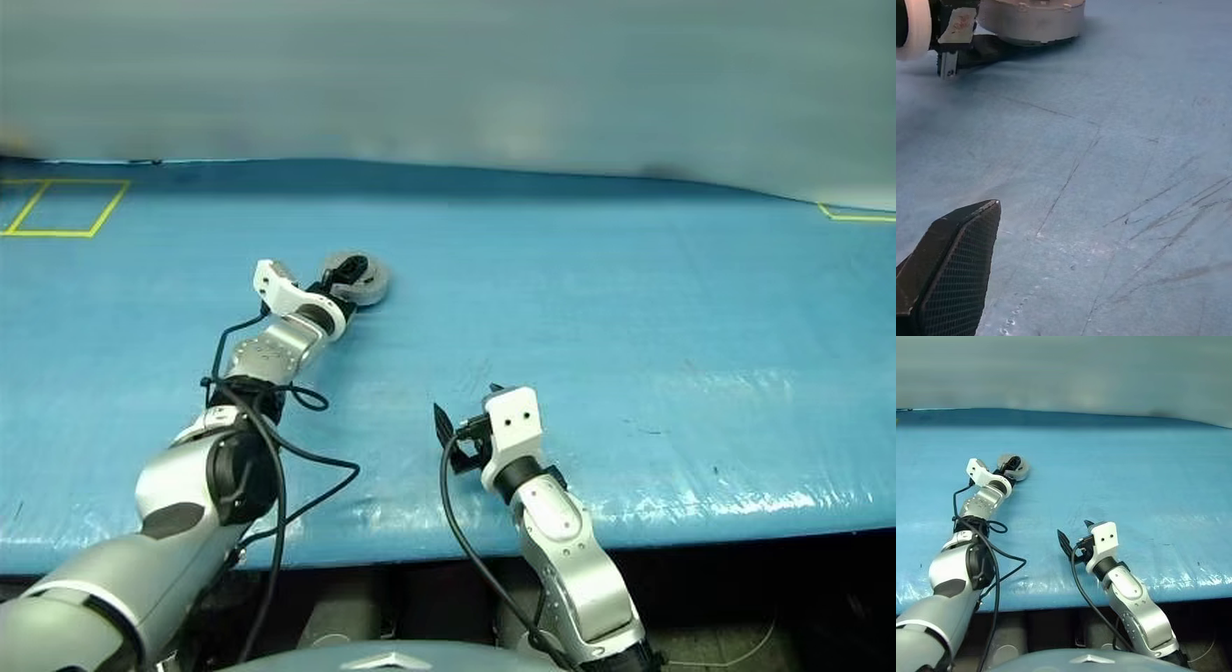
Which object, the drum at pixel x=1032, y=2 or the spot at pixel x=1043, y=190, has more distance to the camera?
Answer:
The drum at pixel x=1032, y=2
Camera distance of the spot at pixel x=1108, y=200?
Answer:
173 mm
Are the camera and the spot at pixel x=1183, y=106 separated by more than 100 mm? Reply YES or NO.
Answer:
YES
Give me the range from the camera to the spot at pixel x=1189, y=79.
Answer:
246 mm
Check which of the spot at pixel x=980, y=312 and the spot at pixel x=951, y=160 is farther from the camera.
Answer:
The spot at pixel x=951, y=160
